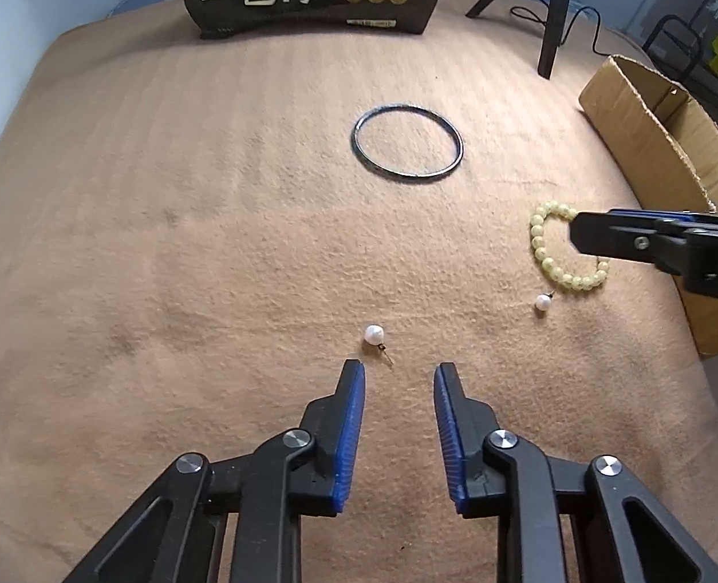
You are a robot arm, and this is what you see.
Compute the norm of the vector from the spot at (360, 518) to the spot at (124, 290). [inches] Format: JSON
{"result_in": 6.3}
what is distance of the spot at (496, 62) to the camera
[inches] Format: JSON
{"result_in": 10.5}
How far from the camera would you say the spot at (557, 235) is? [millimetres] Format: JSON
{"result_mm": 190}
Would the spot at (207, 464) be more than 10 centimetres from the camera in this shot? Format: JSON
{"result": false}
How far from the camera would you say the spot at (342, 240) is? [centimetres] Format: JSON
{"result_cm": 17.9}
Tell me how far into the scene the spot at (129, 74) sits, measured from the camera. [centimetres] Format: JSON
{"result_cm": 22.9}
